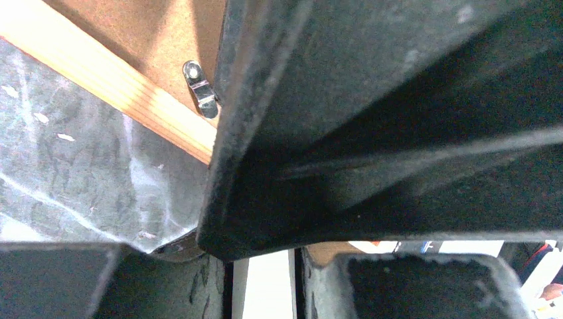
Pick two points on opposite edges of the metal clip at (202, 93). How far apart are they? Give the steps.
Physical size ~ 2.4 cm
Edge pixels: (189, 61), (213, 117)
Size in the image = sqrt((213 - 189)**2 + (117 - 61)**2) = 61 px
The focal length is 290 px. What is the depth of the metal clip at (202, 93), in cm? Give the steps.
Depth = focal length * physical size / size in the image = 290 * 2.4 / 61 = 11.4 cm
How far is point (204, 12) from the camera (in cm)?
11.0
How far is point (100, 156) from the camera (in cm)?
10.9
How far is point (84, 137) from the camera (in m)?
0.104
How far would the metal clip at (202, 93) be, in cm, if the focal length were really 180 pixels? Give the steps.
Depth = focal length * physical size / size in the image = 180 * 2.4 / 61 = 7.1 cm
